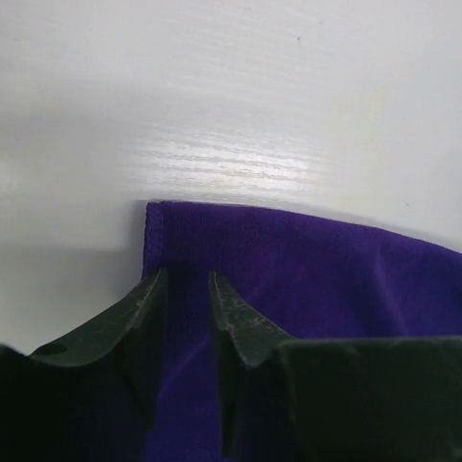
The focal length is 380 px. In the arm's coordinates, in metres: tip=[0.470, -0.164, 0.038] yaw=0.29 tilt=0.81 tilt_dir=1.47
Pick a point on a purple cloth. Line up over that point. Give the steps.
Purple cloth: pixel (326, 278)
Spot straight below the gripper: (174, 268)
Offset right in the picture ≈ 0.080 m
Offset up in the picture ≈ -0.012 m
Picture right, in the arm's axes = (cos(yaw), sin(yaw)) = (cos(0.29), sin(0.29)) = (0.958, 0.286)
Picture up, in the arm's axes = (-sin(yaw), cos(yaw)) = (-0.286, 0.958)
Move = offset right × picture right + offset up × picture up = 0.080 × (0.958, 0.286) + (-0.012) × (-0.286, 0.958) = (0.080, 0.011) m
New position = tip + move = (0.470, -0.164) + (0.080, 0.011) = (0.550, -0.153) m
Length of the move = √(0.080² + 0.011²) = 0.081 m
Already lined up (within 0.02 m)? 0.081 ≥ 0.02, so no
